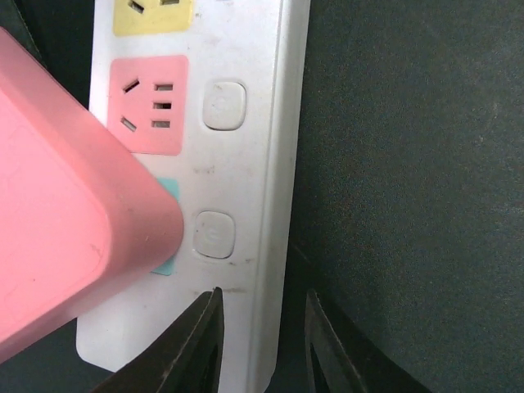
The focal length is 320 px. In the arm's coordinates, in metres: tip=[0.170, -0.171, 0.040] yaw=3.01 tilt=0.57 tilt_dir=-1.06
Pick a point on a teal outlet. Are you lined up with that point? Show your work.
Teal outlet: at (166, 269)
Going straight down, the gripper lands at: (274, 302)
Error right in the image ~ -0.036 m
Error up in the image ~ 0.009 m
Image right, in the arm's axes = (cos(yaw), sin(yaw)) = (cos(3.01), sin(3.01)) = (-0.991, 0.131)
Image up, in the arm's axes = (-sin(yaw), cos(yaw)) = (-0.131, -0.991)
Move = error right * image right + error up * image up = -0.036 * (-0.991, 0.131) + 0.009 * (-0.131, -0.991) = (0.034, -0.014) m
Goal = tip + move = (0.170, -0.171) + (0.034, -0.014) = (0.204, -0.185) m
Length of the move = sqrt(0.034**2 + (-0.014)**2) = 0.037 m
Lined up (within 0.02 m)? 0.037 >= 0.02, so no
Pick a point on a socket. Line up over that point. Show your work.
Socket: at (146, 106)
Going straight down, the gripper lands at: (274, 302)
Error right in the image ~ -0.044 m
Error up in the image ~ 0.065 m
Image right, in the arm's axes = (cos(yaw), sin(yaw)) = (cos(3.01), sin(3.01)) = (-0.991, 0.131)
Image up, in the arm's axes = (-sin(yaw), cos(yaw)) = (-0.131, -0.991)
Move = error right * image right + error up * image up = -0.044 * (-0.991, 0.131) + 0.065 * (-0.131, -0.991) = (0.035, -0.070) m
Goal = tip + move = (0.170, -0.171) + (0.035, -0.070) = (0.205, -0.241) m
Length of the move = sqrt(0.035**2 + (-0.070)**2) = 0.078 m
Lined up before moving (within 0.02 m)? 0.078 >= 0.02, so no
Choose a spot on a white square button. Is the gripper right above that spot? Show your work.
White square button: at (224, 100)
Going straight down, the gripper lands at: (274, 302)
Error right in the image ~ -0.013 m
Error up in the image ~ 0.064 m
Image right, in the arm's axes = (cos(yaw), sin(yaw)) = (cos(3.01), sin(3.01)) = (-0.991, 0.131)
Image up, in the arm's axes = (-sin(yaw), cos(yaw)) = (-0.131, -0.991)
Move = error right * image right + error up * image up = -0.013 * (-0.991, 0.131) + 0.064 * (-0.131, -0.991) = (0.004, -0.065) m
Goal = tip + move = (0.170, -0.171) + (0.004, -0.065) = (0.174, -0.236) m
Length of the move = sqrt(0.004**2 + (-0.065)**2) = 0.065 m
Lined up (within 0.02 m)? 0.065 >= 0.02, so no
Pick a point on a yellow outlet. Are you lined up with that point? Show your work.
Yellow outlet: at (137, 16)
Going straight down, the gripper lands at: (274, 302)
Error right in the image ~ -0.048 m
Error up in the image ~ 0.097 m
Image right, in the arm's axes = (cos(yaw), sin(yaw)) = (cos(3.01), sin(3.01)) = (-0.991, 0.131)
Image up, in the arm's axes = (-sin(yaw), cos(yaw)) = (-0.131, -0.991)
Move = error right * image right + error up * image up = -0.048 * (-0.991, 0.131) + 0.097 * (-0.131, -0.991) = (0.035, -0.102) m
Goal = tip + move = (0.170, -0.171) + (0.035, -0.102) = (0.205, -0.273) m
Length of the move = sqrt(0.035**2 + (-0.102)**2) = 0.108 m
Lined up (within 0.02 m)? 0.108 >= 0.02, so no
